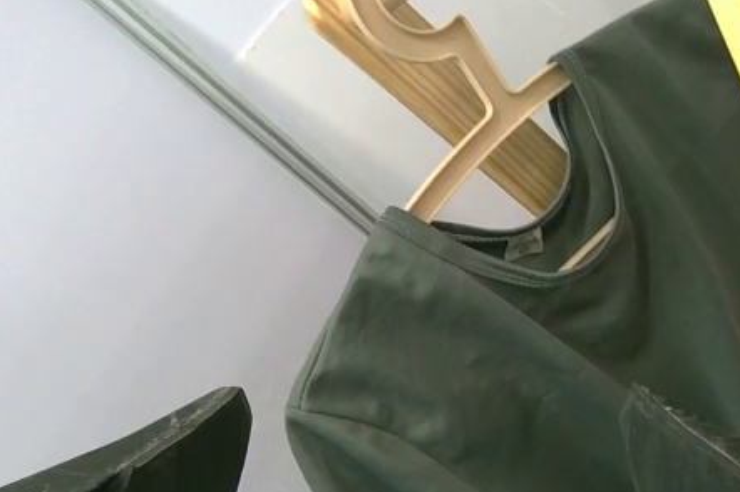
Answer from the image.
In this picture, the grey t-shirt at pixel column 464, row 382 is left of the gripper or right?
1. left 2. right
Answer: 2. right
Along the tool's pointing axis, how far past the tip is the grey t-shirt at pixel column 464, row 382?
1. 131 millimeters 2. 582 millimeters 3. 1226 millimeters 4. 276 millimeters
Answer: 1. 131 millimeters
